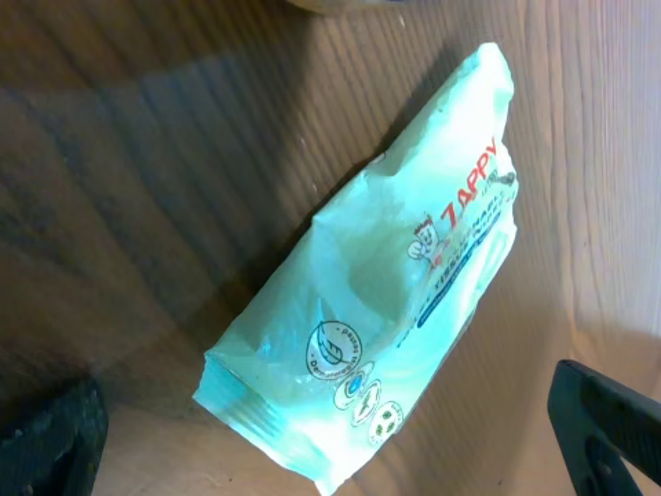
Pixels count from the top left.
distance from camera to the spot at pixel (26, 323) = 83 millimetres
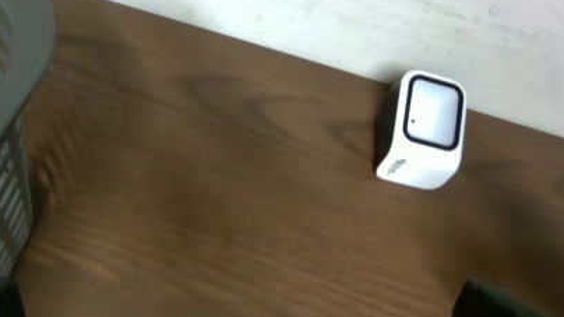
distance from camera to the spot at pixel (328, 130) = 596 millimetres
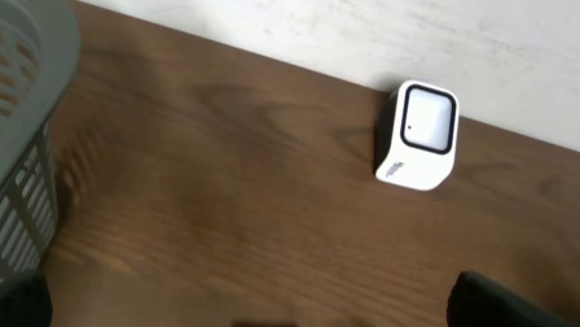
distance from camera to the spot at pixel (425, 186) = 585 millimetres
